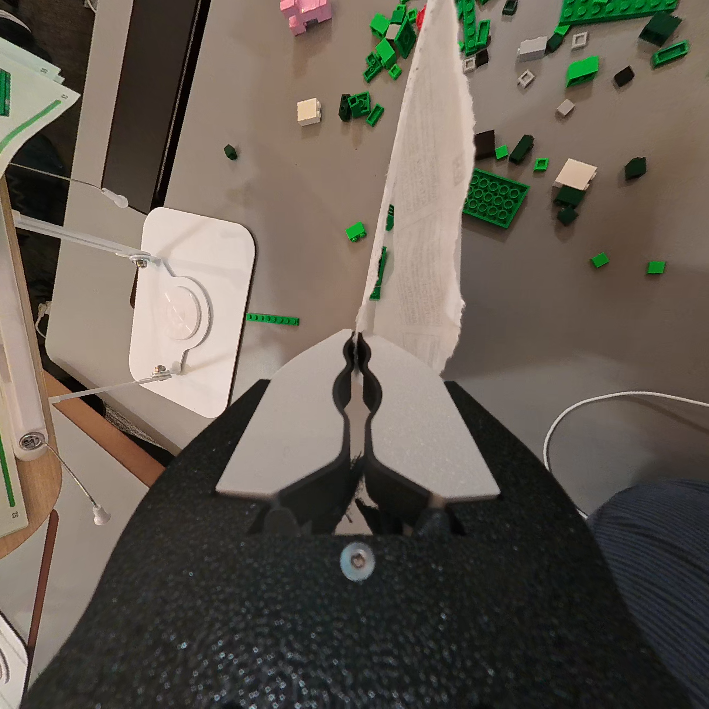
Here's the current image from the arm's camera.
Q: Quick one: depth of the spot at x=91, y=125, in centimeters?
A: 38.1 centimeters
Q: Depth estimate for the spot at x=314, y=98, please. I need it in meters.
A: 0.269 meters
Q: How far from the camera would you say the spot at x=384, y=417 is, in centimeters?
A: 8.3 centimeters
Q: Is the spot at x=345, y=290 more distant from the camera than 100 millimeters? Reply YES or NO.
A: YES
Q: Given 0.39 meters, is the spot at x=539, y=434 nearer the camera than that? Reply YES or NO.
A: YES
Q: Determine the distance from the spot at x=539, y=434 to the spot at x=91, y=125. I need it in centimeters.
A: 62.0 centimeters
